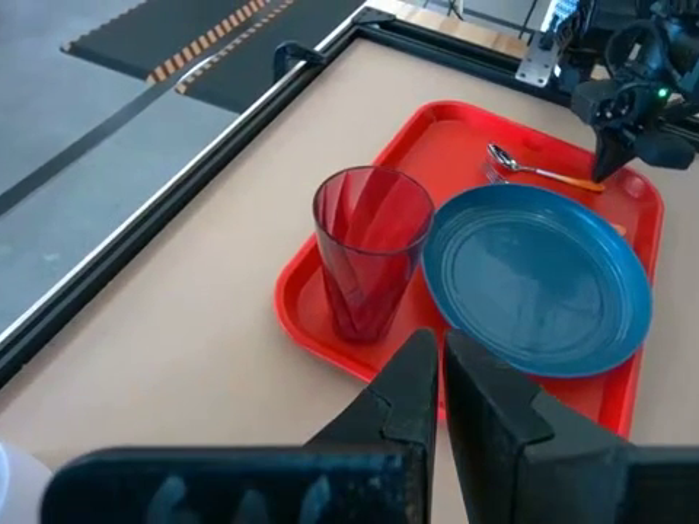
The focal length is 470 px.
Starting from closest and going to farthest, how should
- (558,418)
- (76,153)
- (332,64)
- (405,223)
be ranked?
1. (558,418)
2. (405,223)
3. (332,64)
4. (76,153)

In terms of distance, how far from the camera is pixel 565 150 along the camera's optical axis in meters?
0.656

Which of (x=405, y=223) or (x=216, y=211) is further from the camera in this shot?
(x=216, y=211)

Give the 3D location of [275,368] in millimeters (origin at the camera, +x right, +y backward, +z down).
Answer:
(-67, -445, 99)

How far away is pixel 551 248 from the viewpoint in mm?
535

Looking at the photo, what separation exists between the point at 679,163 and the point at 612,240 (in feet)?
0.368

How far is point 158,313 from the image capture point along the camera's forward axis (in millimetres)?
475

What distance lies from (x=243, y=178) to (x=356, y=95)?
24.7 centimetres

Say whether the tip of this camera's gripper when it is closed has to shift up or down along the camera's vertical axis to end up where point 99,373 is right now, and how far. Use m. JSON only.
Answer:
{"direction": "down", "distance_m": 0.078}

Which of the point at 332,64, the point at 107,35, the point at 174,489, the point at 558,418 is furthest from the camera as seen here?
the point at 107,35

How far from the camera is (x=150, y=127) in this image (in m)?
1.968

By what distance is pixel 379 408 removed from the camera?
0.067 metres

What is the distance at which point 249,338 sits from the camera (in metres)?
0.463

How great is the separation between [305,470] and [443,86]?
0.812 meters

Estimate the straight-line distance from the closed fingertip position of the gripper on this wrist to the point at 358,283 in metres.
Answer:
0.257

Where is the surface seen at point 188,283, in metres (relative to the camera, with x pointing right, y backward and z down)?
(-0.162, -0.499, 0.022)

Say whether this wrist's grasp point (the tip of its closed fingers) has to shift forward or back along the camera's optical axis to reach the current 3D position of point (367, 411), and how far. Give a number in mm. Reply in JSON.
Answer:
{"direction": "back", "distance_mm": 41}

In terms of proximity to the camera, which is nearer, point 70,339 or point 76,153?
point 70,339

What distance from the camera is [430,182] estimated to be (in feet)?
2.025

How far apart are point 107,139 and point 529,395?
6.967 feet

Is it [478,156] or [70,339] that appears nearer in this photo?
[70,339]

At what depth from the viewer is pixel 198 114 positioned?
2.039 m

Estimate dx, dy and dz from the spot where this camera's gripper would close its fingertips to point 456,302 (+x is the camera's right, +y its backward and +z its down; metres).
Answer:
(0.088, -0.365, 0.021)

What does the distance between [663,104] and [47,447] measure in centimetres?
67.4

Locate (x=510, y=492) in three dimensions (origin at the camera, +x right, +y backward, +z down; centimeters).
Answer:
(2.1, -5.8, 3.0)

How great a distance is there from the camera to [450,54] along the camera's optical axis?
2.670 feet

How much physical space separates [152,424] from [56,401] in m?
0.083
